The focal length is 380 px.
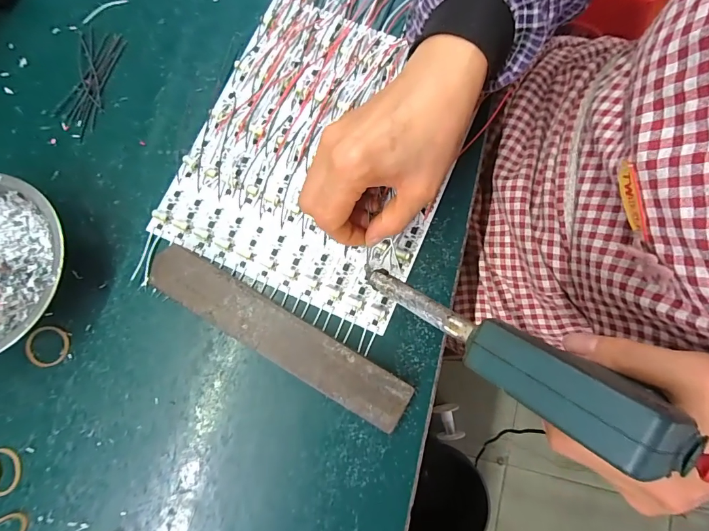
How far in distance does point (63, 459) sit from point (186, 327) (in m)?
0.117

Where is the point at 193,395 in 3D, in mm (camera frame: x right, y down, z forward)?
(-114, 92, 265)

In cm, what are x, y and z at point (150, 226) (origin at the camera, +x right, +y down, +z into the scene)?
(-15.6, -3.0, 28.7)

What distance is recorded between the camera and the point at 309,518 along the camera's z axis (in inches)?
9.81

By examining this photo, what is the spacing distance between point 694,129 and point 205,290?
287mm

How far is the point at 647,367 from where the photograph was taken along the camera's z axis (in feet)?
0.611

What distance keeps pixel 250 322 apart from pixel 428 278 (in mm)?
132

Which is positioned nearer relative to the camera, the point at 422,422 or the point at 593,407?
the point at 593,407

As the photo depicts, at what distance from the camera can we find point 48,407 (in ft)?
0.861

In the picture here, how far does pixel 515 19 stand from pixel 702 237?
0.156 m

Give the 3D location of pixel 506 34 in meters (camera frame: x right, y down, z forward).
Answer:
(0.093, -0.141, 0.229)

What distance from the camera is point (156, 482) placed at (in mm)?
253

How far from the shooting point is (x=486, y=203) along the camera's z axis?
14.81 inches

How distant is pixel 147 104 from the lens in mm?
310

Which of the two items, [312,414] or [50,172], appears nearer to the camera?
[312,414]

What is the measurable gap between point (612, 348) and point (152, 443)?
292 mm

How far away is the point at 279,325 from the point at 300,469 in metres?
0.098

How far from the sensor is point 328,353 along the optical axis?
10.00 inches

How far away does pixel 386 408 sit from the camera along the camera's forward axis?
248mm

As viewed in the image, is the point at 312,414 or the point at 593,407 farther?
the point at 312,414

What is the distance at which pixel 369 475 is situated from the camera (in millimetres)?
255

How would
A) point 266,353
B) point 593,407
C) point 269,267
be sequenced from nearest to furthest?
point 593,407, point 266,353, point 269,267

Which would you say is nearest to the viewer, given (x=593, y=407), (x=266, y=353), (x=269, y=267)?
(x=593, y=407)
